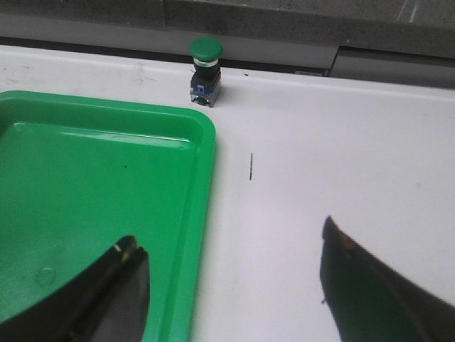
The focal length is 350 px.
What's the distance from my viewpoint to the green button near (206, 49) (cm)?

around 39.6cm

Where is the green button near (206, 49) left-right relative to the gripper fingers, and how far (cm)?

left 2.7cm

vertical gripper-frame offset to the green button near (206, 49) (cm)?

up 5.1cm

